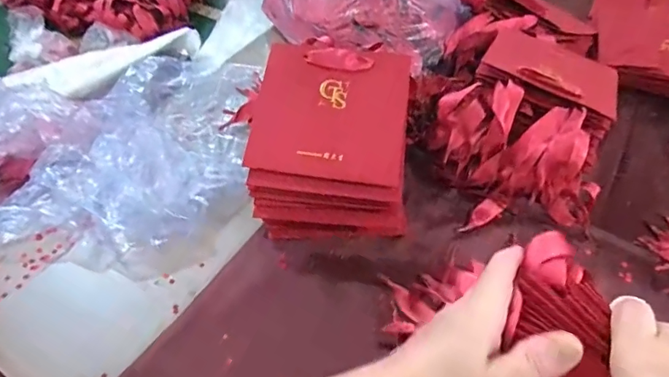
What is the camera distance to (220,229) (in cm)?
46.8

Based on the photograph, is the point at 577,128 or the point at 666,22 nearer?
the point at 577,128

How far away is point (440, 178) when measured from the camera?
1.670 ft

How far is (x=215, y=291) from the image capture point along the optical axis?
0.412 meters

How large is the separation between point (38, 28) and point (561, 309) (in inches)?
38.36

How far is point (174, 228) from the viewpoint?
45.5 cm

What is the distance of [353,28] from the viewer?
555mm

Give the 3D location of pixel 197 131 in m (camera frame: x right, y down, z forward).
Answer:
(-0.158, -0.066, 0.545)

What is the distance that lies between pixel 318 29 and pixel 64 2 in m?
0.757

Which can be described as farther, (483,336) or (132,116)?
(132,116)

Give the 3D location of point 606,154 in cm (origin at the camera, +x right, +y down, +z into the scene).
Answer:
(32.8, -4.1, 56.9)

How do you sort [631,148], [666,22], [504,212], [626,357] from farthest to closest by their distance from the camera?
[666,22]
[631,148]
[504,212]
[626,357]

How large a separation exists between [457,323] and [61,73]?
29.07 inches

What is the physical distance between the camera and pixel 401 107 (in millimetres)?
440

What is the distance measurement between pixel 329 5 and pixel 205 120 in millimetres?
200

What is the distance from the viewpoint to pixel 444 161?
0.499 m

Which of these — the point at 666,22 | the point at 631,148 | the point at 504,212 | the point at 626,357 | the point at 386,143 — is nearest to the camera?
the point at 626,357

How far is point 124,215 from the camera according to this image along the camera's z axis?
1.456ft

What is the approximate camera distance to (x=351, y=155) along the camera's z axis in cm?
42.7

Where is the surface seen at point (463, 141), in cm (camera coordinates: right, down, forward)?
(13.6, -4.9, 49.4)

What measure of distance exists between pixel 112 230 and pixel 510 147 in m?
0.398

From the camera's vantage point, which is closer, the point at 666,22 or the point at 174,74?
the point at 174,74

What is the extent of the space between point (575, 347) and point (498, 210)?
0.252m
